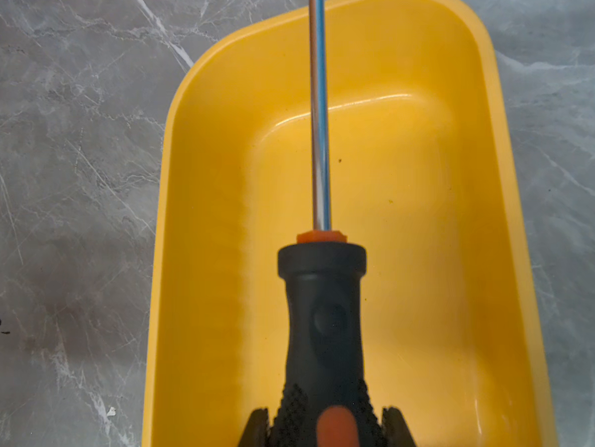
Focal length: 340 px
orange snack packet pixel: Not in frame
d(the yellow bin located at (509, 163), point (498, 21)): 13 cm
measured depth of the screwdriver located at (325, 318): 8 cm
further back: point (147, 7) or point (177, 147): Point (147, 7)
